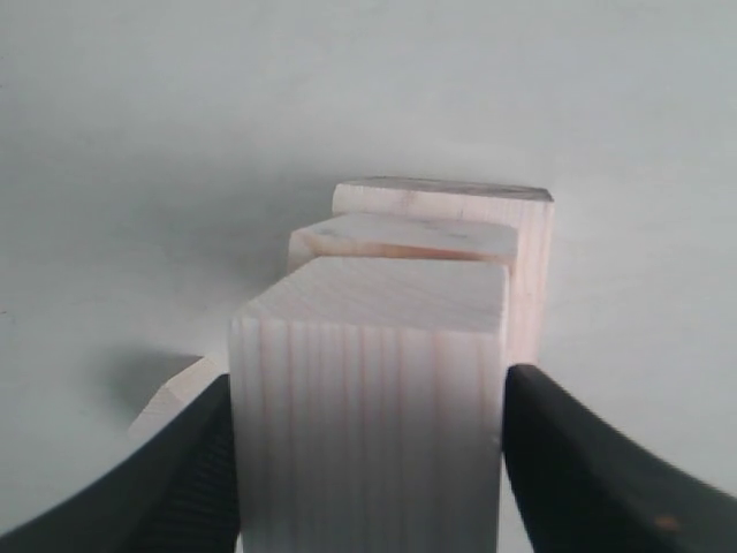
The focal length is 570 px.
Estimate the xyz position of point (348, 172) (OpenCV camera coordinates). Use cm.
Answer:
(-1.0, -4.3, 29.4)

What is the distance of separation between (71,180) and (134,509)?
312 millimetres

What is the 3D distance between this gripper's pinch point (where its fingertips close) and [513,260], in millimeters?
52

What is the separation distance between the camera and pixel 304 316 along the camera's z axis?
0.098 metres

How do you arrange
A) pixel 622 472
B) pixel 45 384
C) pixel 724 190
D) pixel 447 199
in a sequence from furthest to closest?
1. pixel 45 384
2. pixel 724 190
3. pixel 447 199
4. pixel 622 472

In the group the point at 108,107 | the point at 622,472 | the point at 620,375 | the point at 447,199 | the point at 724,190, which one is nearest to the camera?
the point at 622,472

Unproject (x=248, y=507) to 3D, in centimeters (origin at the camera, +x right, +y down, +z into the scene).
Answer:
(-2.1, 4.6, 10.3)

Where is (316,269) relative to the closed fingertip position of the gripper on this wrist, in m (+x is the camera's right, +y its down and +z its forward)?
(-0.013, -0.030, 0.012)

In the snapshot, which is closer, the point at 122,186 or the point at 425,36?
the point at 425,36

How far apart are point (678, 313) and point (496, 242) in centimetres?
15.1

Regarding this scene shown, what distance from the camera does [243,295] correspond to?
12.63 inches

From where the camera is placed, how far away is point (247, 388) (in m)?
0.100

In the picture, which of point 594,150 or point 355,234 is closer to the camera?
point 355,234

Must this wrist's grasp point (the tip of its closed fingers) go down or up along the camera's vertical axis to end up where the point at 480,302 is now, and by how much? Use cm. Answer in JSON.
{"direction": "up", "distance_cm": 2.4}

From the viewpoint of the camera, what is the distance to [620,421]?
0.279m

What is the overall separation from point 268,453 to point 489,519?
1.55 inches

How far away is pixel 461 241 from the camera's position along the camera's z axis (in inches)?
6.24

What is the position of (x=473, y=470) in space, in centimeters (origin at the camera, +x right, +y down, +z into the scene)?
(1.8, 3.6, 9.5)

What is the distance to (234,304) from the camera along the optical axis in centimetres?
32.4

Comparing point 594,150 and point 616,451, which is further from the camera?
point 594,150

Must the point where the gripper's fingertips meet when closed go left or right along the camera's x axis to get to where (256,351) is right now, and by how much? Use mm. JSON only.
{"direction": "left", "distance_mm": 21}

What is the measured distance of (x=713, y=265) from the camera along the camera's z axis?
0.257 meters

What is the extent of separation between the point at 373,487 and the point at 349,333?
0.090 ft

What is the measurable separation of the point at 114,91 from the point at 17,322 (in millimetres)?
164

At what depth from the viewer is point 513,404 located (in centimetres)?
11.0

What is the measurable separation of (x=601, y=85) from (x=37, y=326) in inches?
13.90

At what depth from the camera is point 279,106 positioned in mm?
297
